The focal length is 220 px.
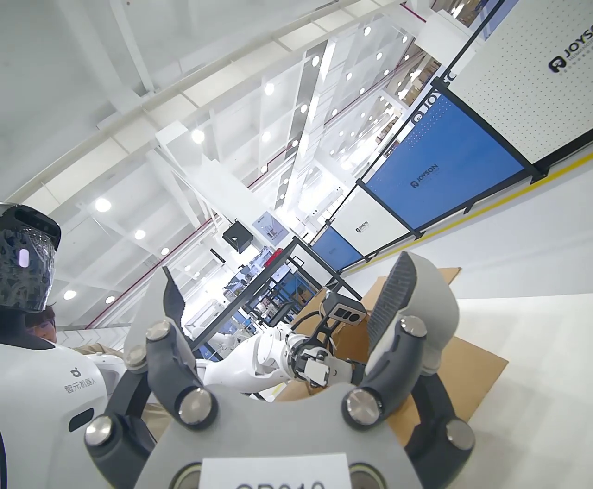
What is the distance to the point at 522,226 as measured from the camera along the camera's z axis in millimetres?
1469

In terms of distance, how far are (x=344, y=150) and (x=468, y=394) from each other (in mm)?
6893

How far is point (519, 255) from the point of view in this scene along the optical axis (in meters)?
1.306

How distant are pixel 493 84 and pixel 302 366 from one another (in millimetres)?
2359

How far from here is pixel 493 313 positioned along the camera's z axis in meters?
0.441

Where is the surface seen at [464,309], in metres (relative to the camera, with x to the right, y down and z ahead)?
(0.418, 0.165, 0.524)

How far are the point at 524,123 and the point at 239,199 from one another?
12.343ft

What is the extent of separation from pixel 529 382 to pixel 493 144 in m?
2.255

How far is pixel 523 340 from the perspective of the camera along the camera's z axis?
344mm

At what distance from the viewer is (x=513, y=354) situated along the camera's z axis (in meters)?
0.342

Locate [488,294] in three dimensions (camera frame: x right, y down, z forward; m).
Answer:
(1.194, 0.325, 1.295)

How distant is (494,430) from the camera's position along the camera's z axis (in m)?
0.285

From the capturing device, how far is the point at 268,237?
12.590 ft

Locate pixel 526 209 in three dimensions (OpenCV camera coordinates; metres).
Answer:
(1.761, -0.234, 1.553)

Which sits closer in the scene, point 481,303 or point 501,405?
point 501,405

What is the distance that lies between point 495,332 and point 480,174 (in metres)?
2.278

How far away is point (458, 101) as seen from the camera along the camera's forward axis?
1.677 metres

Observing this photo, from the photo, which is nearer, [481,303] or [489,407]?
[489,407]

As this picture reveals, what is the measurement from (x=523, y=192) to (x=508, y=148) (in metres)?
0.388

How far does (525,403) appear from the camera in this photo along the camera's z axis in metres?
0.276
